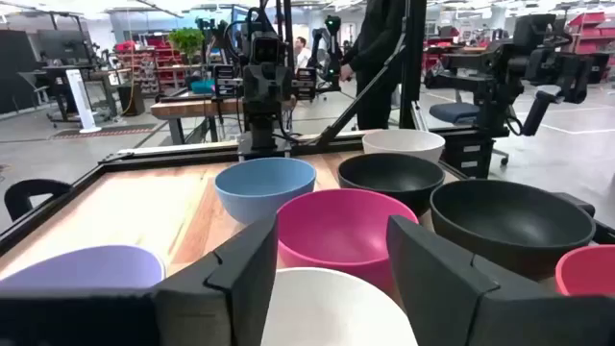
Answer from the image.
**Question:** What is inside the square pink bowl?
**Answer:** The pink bowl is round, and looks empty

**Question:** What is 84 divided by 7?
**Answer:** 12

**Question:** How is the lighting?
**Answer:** Bright indoor lighting

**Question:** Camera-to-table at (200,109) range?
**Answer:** 1.77 m.

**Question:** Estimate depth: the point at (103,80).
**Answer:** 4.79 m.

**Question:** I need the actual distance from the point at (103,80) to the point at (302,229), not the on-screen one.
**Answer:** 5.66 m.

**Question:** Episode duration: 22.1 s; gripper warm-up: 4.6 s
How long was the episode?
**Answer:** The episode lasted 22.1 seconds.

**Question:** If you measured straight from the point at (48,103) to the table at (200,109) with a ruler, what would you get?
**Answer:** 5.31 m.

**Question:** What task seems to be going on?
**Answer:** Possibly sorting or stacking bowls

